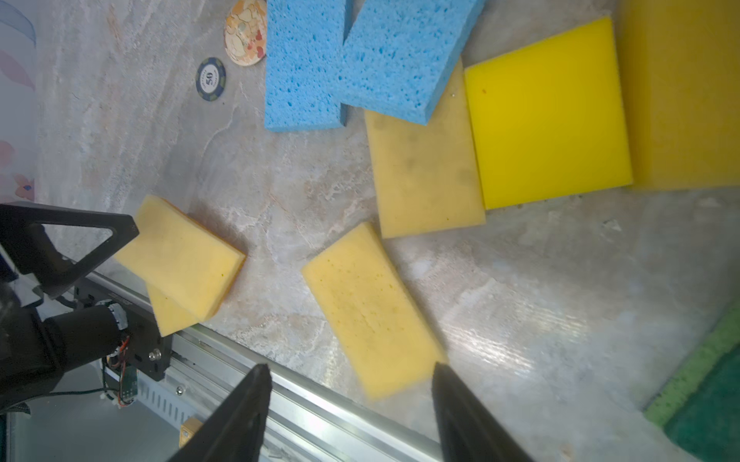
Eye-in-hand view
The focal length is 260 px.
Tell me if point (336, 432) is beyond 200 millimetres from the camera.
Yes
Tell me if point (167, 353) is beyond 200 millimetres from the camera.
Yes
Tell me if point (269, 26) is beyond 400 millimetres from the camera.
No
Tell me if point (168, 338) is beyond 600 millimetres from the camera.
No
